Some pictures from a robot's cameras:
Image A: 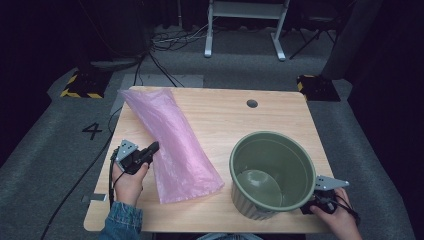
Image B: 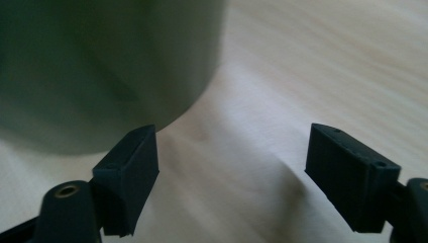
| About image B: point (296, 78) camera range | 14.2 cm |
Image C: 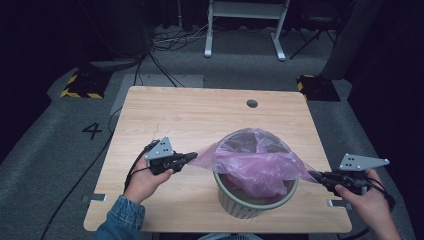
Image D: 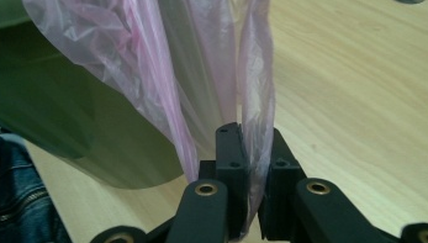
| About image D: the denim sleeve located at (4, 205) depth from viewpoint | 27.0 cm |
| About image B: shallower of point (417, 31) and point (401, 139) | point (401, 139) |
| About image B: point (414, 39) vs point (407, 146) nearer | point (407, 146) |
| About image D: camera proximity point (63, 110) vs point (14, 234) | point (63, 110) |
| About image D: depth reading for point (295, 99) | 29.2 cm |
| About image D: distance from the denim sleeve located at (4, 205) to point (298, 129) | 30.4 cm |
